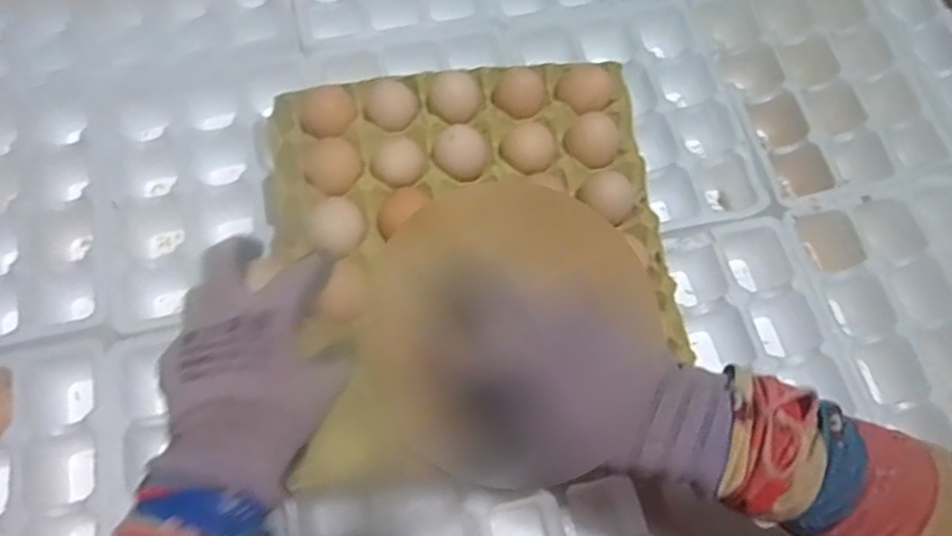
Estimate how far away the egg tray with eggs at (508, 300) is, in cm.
49.7
